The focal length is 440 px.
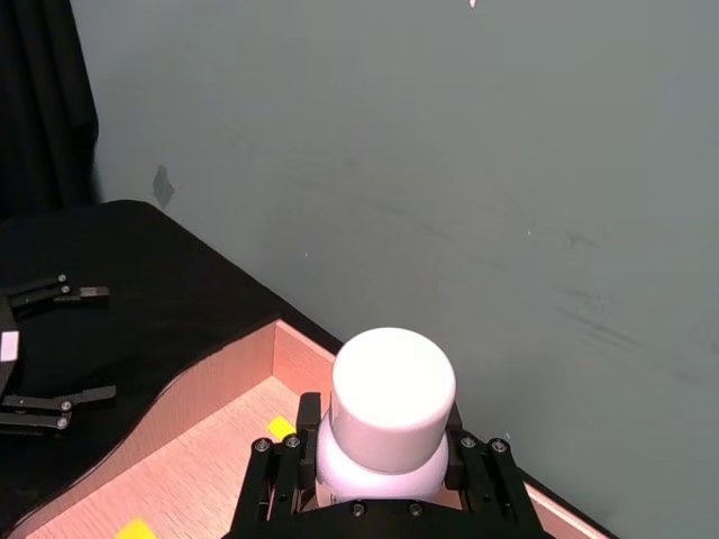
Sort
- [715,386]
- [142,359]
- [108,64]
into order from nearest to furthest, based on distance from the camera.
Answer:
1. [715,386]
2. [142,359]
3. [108,64]

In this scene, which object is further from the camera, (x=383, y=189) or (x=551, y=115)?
(x=383, y=189)

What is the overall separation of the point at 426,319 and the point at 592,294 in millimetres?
161

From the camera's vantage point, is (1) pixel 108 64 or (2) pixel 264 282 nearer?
(2) pixel 264 282

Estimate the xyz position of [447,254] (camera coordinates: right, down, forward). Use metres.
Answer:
(0.083, -0.014, 0.405)

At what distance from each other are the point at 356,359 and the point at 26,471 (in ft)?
1.186

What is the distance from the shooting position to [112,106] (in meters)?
0.759

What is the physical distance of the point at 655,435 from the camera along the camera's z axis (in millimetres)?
333

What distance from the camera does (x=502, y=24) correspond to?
312mm

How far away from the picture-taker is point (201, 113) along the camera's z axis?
23.25 inches

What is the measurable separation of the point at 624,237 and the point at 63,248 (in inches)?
26.50

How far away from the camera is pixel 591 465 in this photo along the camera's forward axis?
0.376 m

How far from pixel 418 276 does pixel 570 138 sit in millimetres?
184

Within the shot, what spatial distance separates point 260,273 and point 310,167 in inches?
7.75

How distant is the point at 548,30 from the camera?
0.295 metres

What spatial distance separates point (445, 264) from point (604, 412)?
17.7 cm

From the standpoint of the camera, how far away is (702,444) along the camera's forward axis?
1.026ft

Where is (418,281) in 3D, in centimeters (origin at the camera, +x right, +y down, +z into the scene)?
(6.1, 1.2, 43.7)

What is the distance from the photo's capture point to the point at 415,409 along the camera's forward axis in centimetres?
11.2

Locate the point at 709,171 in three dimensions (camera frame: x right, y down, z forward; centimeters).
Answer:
(21.2, -5.9, 26.3)

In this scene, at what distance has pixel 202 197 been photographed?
2.159 feet

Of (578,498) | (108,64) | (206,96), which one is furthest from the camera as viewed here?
(108,64)

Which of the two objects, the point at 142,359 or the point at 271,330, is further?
the point at 142,359
